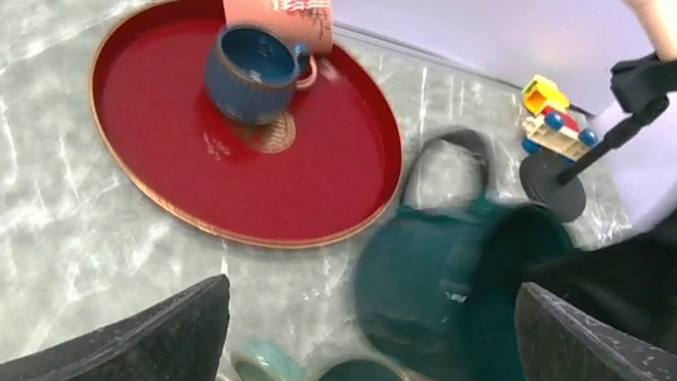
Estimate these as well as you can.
Query: For alignment with the dark blue cup seen at (x=264, y=62), is a left correction of the hand required? Answer yes or no.
Result: yes
Query: How far are the fingers' ends from the red plate seen at (x=308, y=180)? No need to be exact. Answer in a sentence.
Result: The red plate seen at (x=308, y=180) lies roughly 362 millimetres from the fingertips.
Query: How much lateral travel brings the tool tip in line with the terracotta-pink cup seen at (x=290, y=3)? No need to be exact. Answer in a sentence.
Result: To be in line with the terracotta-pink cup seen at (x=290, y=3), the fingertips should slide 100 millimetres left.
Query: Estimate the left/right move needed to align the gripper with the dark green glazed ceramic mug seen at (x=440, y=272). No need to be exact. Answer in a sentence.
Result: The side-to-side move that centers the gripper on the dark green glazed ceramic mug seen at (x=440, y=272) is 24 millimetres right.
